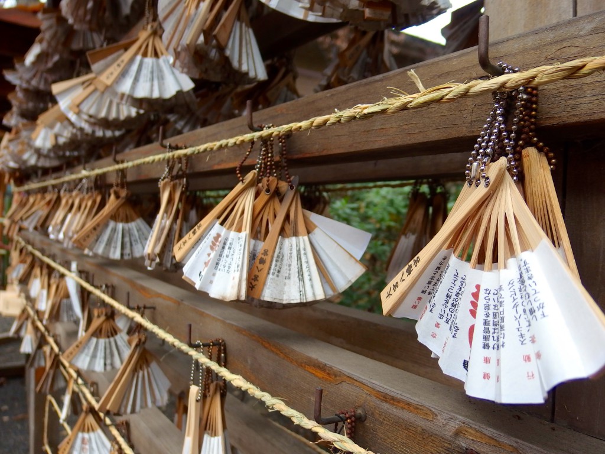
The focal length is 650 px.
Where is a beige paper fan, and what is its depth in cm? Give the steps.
Position in the image: (100, 345)
Endpoints: (78, 367), (117, 326)
Span in the image = √((117 - 78)² + (367 - 326)²) = 57 px
Real span ≈ 6.2 cm
Depth = focal length × real span / span in the image = 650 × 6.2 / 57 = 70.7 cm
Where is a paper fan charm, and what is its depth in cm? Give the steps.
Position in the image: (165, 220)
Endpoints: (154, 267), (173, 162)
Span in the image = √((173 - 154)² + (267 - 162)²) = 107 px
Real span ≈ 8.9 cm
Depth = focal length × real span / span in the image = 650 × 8.9 / 107 = 54.1 cm
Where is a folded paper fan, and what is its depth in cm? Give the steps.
Position in the image: (546, 203)
Endpoints: (526, 148), (578, 278)
Span in the image = √((578 - 526)² + (278 - 148)²) = 140 px
Real span ≈ 7.0 cm
Depth = focal length × real span / span in the image = 650 × 7.0 / 140 = 32.5 cm
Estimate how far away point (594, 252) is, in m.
0.346
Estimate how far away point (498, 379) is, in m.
0.309
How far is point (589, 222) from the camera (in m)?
0.346
